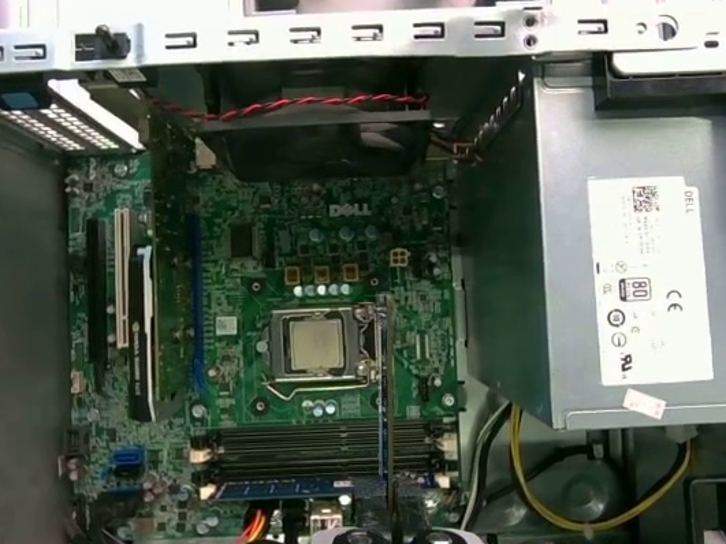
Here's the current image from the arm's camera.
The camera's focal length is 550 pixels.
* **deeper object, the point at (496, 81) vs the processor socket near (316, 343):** the processor socket near (316, 343)
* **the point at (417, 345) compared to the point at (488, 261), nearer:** the point at (488, 261)
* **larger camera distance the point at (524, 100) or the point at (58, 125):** the point at (58, 125)
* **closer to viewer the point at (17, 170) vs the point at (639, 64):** the point at (639, 64)
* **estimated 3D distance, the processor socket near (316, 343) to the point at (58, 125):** 7.4 in
